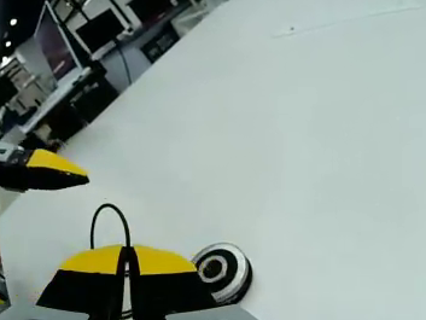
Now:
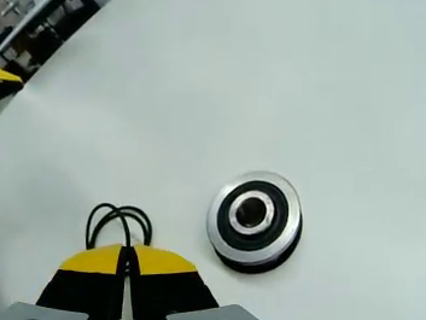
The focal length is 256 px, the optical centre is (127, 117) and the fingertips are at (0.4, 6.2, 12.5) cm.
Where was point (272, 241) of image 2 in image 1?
[226, 286]
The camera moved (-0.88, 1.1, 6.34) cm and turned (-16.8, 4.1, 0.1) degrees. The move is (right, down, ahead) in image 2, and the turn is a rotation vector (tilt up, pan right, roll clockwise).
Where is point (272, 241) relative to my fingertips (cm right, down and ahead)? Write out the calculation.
Match in image 1: (226, 286)
Lens distortion: large, but it has little effect on this depth
Without the rotation = (226, 286) rotated by (16.8, -4.1, -0.1) degrees = (195, 191)
Shift in x = 195 - 272 = -77 px
Pixels from centre = 195 - 127 = 68 px
Depth = (focal length · move right - pixels from centre · move ahead) / shift = (256 · (-0.88) - 68 · 6.34) / (-77) = (-225.28 - 431.12) / (-77) = -656.4 / (-77) = 8.5 cm
Right of the camera ≈ 6.1 cm
Down from the camera ≈ 5.2 cm
Offset = (right, down, depth) - fingertips = (6.1, 5.2, 8.5) - (0.4, 6.2, 12.5) = (5.7, -1.0, -4.0) cm
If I closed now, would that point be between the fingertips? no
